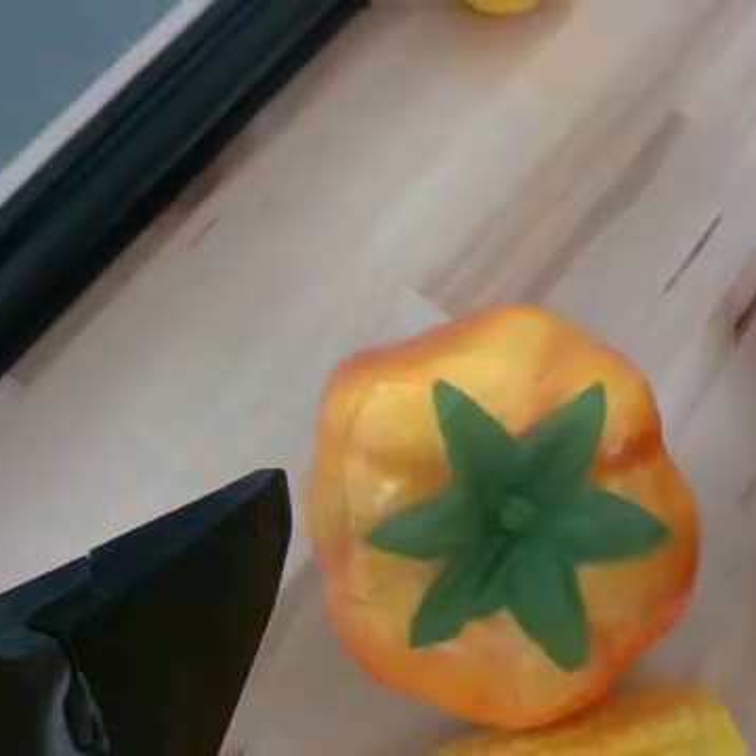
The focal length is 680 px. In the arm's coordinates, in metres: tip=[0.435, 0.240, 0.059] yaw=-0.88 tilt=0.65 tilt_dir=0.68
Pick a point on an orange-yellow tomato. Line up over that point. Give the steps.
Orange-yellow tomato: pixel (502, 515)
Spot straight below the gripper: (539, 507)
Error right in the picture ≈ -0.006 m
Error up in the picture ≈ -0.001 m
Picture right, in the arm's axes = (cos(yaw), sin(yaw)) = (cos(-0.88), sin(-0.88)) = (0.637, -0.771)
Picture up, in the arm's axes = (-sin(yaw), cos(yaw)) = (0.771, 0.637)
Move = error right * picture right + error up * picture up = -0.006 * (0.637, -0.771) + (-0.001) * (0.771, 0.637) = (-0.005, 0.004) m
Target = tip + move = (0.435, 0.240) + (-0.005, 0.004) = (0.430, 0.244) m
Distance to move = sqrt((-0.005)^2 + 0.004^2) = 0.006 m
Already lined up (within 0.02 m)? 0.006 < 0.02, so yes
